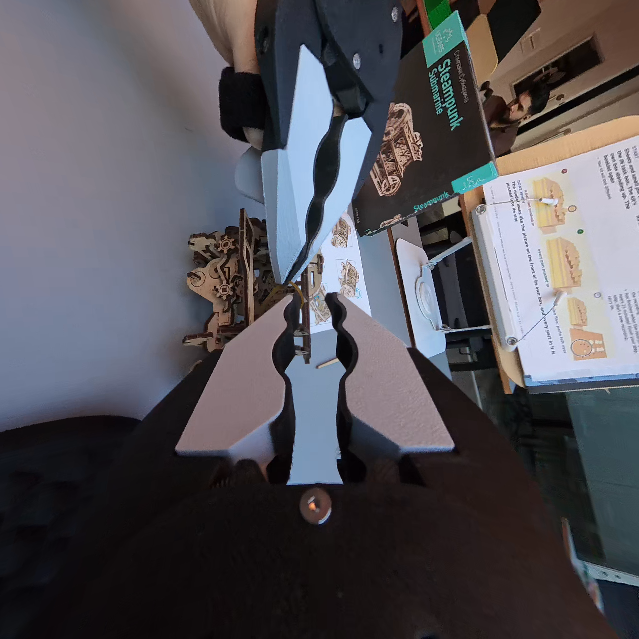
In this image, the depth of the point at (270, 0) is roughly 10.1 centimeters.
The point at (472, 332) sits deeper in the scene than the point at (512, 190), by 90.0 centimeters.
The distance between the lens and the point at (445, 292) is 135.7 centimeters.
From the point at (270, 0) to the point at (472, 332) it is 140.8 centimeters.
